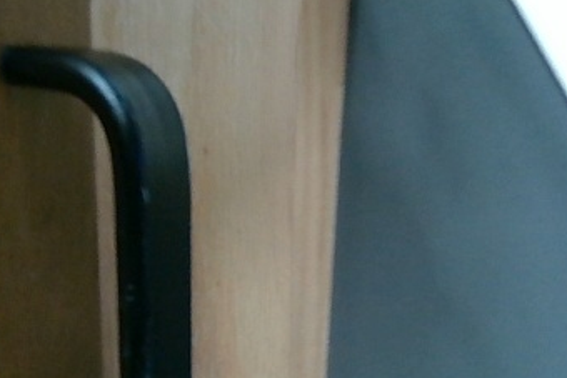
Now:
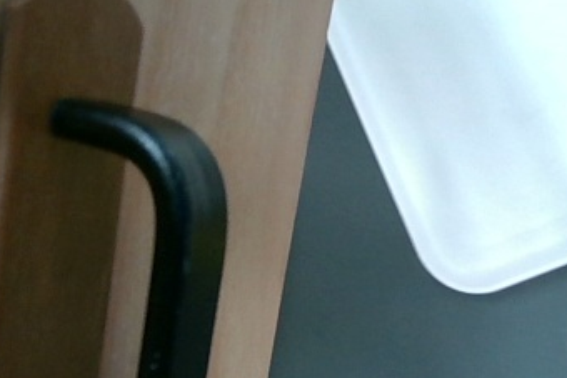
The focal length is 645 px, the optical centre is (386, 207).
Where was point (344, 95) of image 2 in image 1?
[533, 57]
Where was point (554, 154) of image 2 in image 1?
out of view
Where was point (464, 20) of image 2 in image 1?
out of view
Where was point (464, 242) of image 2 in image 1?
out of view
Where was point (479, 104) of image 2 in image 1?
out of view
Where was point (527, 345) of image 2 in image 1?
out of view
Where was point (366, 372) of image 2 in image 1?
out of view
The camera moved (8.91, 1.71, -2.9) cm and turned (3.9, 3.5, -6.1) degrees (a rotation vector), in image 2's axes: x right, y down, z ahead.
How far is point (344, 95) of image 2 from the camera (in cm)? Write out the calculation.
In image 1: (533, 57)
Lens distortion: small
Without the rotation = (533, 57) rotated by (-3.9, -3.5, 6.1) degrees = (503, 118)
Parallax in x = 503 - 344 = 159 px
Pixels from centre = 503 - 386 = 117 px
Depth = (focal length × move right - pixels from centre × move ahead) / parallax = (645 × 8.91 - 117 × (-2.9)) / 159 = (5746.95 - (-339.3)) / 159 = 6086.25 / 159 = 38.3 cm
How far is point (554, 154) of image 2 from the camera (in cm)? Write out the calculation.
In image 1: out of view, so can't triangulate
Depth ≈ 33.9 cm
